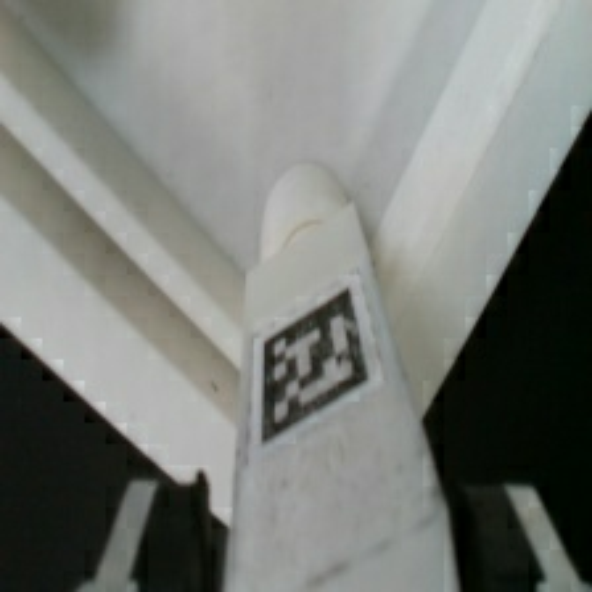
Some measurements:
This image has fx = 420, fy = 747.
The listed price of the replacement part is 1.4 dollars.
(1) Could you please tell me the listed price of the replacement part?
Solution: The listed price of the replacement part is 1.4 dollars.
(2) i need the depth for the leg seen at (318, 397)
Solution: 7.4 centimeters
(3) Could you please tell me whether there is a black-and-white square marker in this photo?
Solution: Yes, there is a black-and-white square marker in the photo.
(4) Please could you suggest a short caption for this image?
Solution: White tagged part against a white corner
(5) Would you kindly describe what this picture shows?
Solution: A long white part bearing a black-and-white square tag points into the corner of a white structure, with dark areas on both sides and blurry gripper parts at the bottom edges.
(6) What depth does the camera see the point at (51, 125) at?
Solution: 11.4 centimeters
